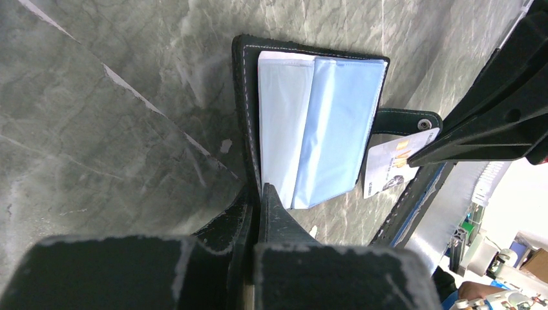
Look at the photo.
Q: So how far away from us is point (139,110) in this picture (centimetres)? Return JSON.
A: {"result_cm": 10.7}
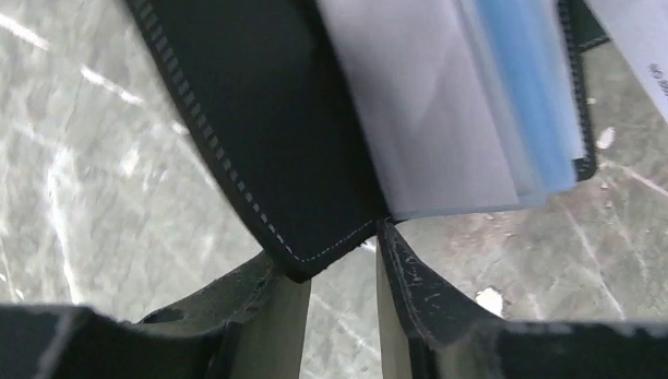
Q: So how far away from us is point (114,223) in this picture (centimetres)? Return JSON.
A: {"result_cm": 20.4}
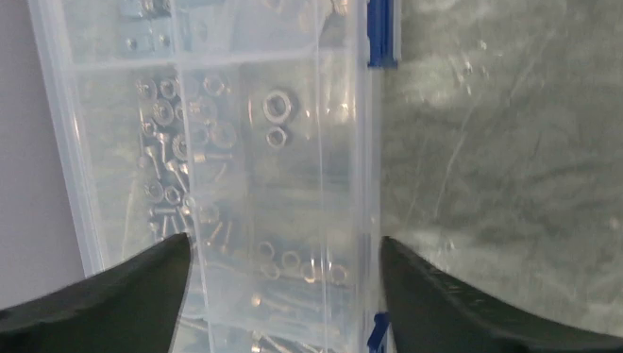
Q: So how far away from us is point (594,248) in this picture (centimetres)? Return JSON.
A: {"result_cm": 14.5}
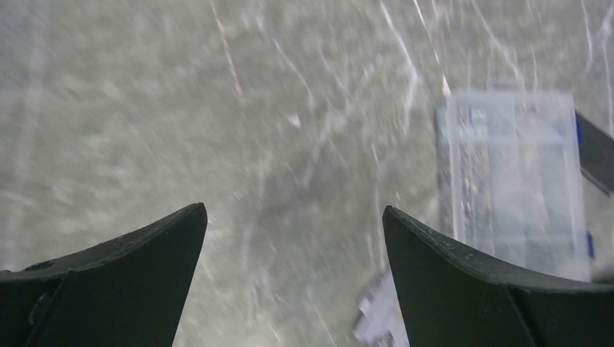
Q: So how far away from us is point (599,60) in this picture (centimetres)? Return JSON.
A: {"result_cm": 38.2}
